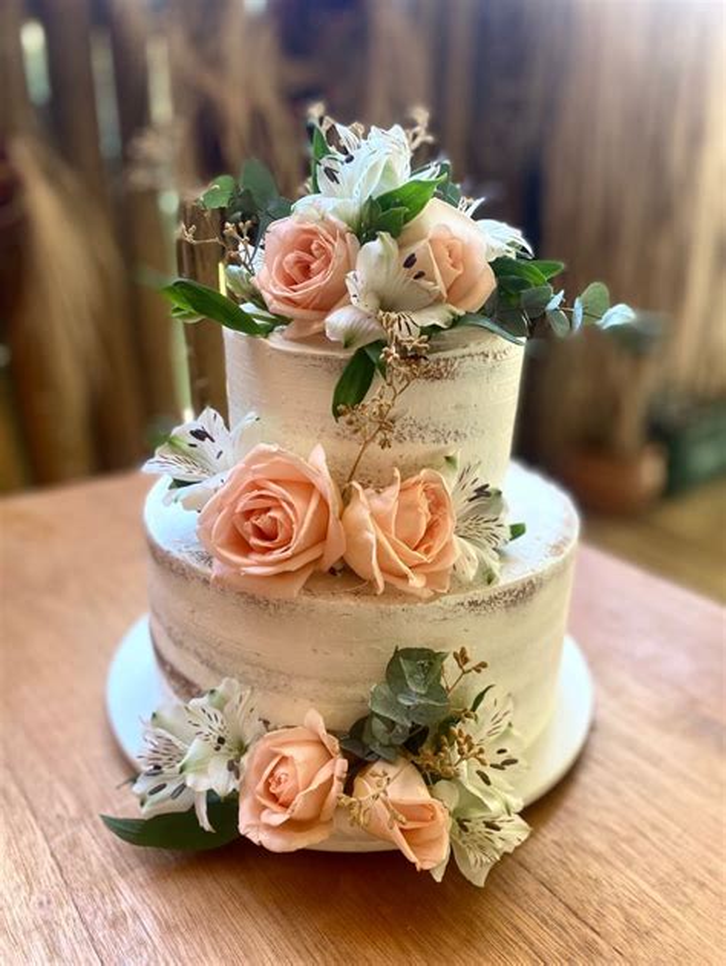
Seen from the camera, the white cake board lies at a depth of 70.8 cm.
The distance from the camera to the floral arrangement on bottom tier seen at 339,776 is 62.0 cm.
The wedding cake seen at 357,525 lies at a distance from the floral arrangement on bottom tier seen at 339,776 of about 11.5 cm.
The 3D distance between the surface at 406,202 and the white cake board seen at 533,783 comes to 30.9 cm.
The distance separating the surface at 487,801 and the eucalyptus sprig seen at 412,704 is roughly 5.8 cm.
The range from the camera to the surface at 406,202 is 59.8 cm.
